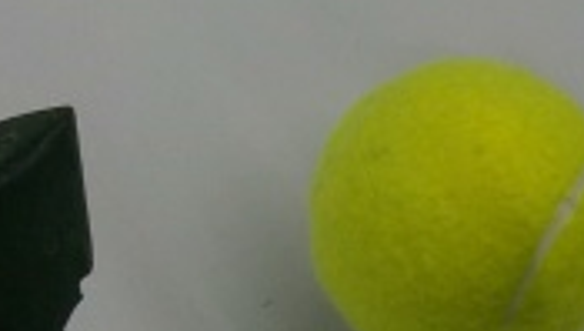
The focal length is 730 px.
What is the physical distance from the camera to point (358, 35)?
211mm

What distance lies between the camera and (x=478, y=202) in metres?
0.12

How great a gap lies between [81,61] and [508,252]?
13.7 cm

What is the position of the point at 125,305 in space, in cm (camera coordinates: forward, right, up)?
(18.6, -3.9, -3.3)

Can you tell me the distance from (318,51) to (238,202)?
0.05 meters

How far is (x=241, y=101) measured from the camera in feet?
0.67

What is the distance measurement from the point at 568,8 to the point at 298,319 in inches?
4.82

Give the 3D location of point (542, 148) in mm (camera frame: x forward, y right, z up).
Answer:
(126, 45, 3)

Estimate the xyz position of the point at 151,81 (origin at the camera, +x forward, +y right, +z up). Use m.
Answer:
(0.208, -0.038, 0.024)

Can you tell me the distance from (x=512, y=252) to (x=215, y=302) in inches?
3.36

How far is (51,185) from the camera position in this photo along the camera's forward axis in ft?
0.28

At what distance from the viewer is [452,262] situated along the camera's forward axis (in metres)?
0.12

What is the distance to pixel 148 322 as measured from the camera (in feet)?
0.60

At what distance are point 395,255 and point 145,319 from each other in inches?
3.13

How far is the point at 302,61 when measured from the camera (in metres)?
0.21

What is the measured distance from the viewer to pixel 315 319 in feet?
0.60

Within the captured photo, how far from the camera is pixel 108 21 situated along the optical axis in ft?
0.71

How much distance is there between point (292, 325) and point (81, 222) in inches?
3.90
